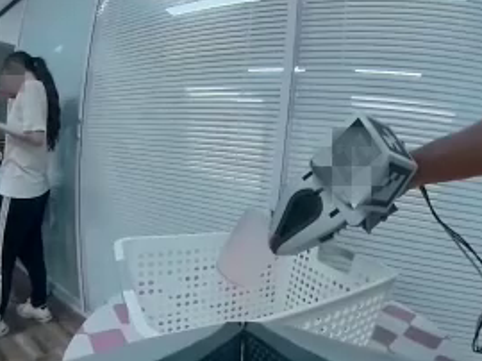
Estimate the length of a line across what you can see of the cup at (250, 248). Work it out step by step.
Physical size: about 11.3 cm
Edges: (233, 283), (268, 212)
Apparent size = sqrt((268 - 233)^2 + (283 - 212)^2) = 79 px
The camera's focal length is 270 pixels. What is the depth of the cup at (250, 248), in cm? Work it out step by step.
Depth = focal length * physical size / apparent size = 270 * 11.3 / 79 = 38.6 cm
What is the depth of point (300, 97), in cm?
87.6
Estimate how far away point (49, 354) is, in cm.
109.1
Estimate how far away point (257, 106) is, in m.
0.94
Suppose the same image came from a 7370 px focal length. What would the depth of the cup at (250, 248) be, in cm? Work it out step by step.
Depth = focal length * physical size / apparent size = 7370 * 11.3 / 79 = 1054.2 cm
